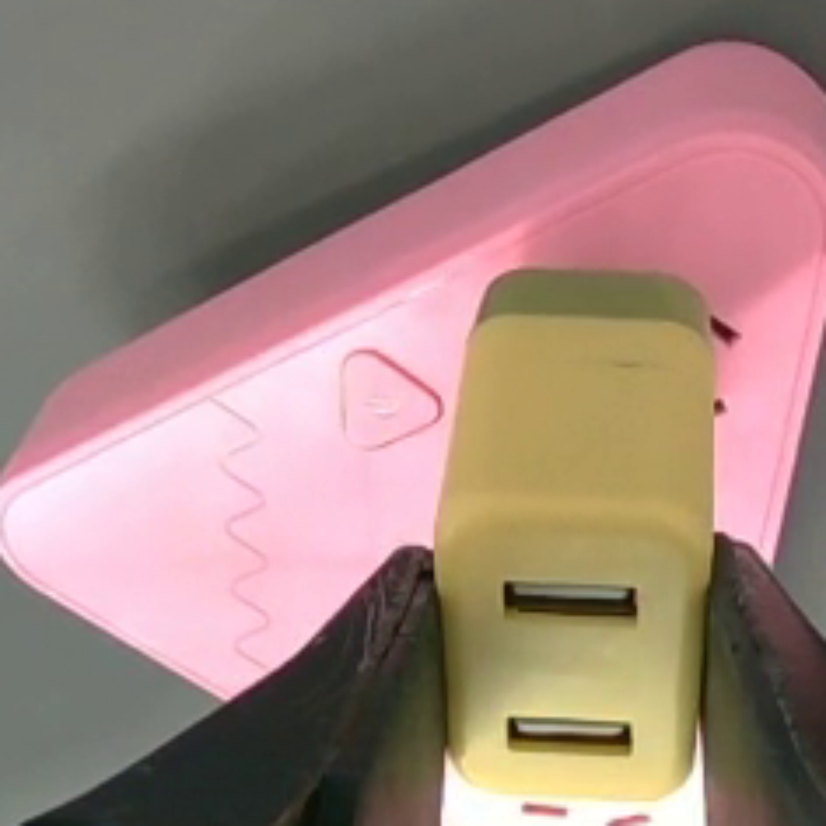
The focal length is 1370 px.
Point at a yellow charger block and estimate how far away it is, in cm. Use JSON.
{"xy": [582, 474], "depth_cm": 13.2}
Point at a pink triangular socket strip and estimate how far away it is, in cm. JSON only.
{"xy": [215, 481], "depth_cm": 19.0}
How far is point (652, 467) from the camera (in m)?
0.133
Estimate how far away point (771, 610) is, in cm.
12.2
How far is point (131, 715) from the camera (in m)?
0.302
